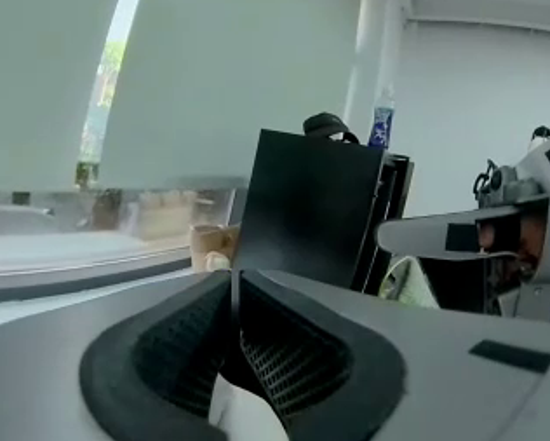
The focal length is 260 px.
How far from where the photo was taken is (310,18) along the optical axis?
116.4 centimetres

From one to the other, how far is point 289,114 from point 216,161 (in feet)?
1.80

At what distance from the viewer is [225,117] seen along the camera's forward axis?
3.050ft

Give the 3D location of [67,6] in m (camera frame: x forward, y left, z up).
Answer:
(0.356, 0.489, 0.476)

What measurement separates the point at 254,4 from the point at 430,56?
258.4cm

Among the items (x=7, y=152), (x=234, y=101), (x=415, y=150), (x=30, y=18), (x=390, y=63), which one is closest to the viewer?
(x=30, y=18)

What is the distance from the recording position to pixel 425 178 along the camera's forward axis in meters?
2.71

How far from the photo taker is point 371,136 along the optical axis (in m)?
0.83

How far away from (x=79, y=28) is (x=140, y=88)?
0.23 m

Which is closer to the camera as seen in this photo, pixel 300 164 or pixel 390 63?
pixel 300 164

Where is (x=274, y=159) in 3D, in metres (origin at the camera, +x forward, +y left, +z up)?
(0.737, 0.000, 0.171)

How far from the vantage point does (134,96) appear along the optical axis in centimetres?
60.5

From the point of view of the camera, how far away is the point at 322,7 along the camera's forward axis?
48.36 inches

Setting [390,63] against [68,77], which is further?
[390,63]

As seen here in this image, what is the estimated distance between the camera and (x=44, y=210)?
900mm

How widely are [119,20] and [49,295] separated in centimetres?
87.6

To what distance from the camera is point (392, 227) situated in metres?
0.20

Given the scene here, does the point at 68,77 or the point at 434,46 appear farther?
the point at 434,46

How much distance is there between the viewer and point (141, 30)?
0.53 meters

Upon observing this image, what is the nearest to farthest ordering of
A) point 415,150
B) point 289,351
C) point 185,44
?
point 289,351
point 185,44
point 415,150

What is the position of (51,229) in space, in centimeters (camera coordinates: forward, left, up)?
(94.7, 97.6, -10.2)

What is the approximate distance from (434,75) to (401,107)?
0.53m
